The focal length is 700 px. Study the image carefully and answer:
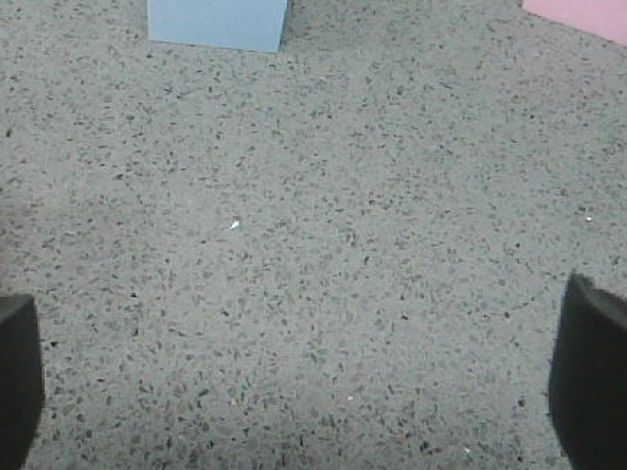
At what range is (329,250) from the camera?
0.917ft

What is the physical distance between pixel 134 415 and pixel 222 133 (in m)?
0.120

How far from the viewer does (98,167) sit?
11.01 inches

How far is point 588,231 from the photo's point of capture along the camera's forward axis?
305mm

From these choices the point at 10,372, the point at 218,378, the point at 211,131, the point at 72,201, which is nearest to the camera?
the point at 10,372

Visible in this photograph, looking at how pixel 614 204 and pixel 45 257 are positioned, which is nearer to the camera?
pixel 45 257

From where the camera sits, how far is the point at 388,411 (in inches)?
9.98

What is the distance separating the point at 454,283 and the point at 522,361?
0.037 m

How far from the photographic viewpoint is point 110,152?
11.19 inches

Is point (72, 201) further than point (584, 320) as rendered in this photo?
Yes

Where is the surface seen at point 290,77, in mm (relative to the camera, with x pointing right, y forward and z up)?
(-11, 319, 72)

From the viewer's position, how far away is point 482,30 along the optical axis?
353mm

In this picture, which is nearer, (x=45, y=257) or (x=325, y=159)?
(x=45, y=257)

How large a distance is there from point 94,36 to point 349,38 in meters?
0.119

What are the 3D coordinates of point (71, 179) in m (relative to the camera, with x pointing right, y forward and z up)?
(-0.095, 0.275, 0.022)

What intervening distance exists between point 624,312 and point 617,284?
223 millimetres

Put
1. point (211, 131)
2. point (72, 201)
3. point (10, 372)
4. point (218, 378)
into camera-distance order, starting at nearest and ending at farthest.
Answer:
1. point (10, 372)
2. point (218, 378)
3. point (72, 201)
4. point (211, 131)

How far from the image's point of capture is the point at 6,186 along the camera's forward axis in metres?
0.269

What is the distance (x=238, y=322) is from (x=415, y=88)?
0.467 ft

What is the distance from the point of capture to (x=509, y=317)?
27.9 cm

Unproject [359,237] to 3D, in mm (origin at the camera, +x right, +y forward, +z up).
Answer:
(18, 285, -1)

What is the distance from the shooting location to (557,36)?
360 mm

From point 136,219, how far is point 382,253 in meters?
0.097
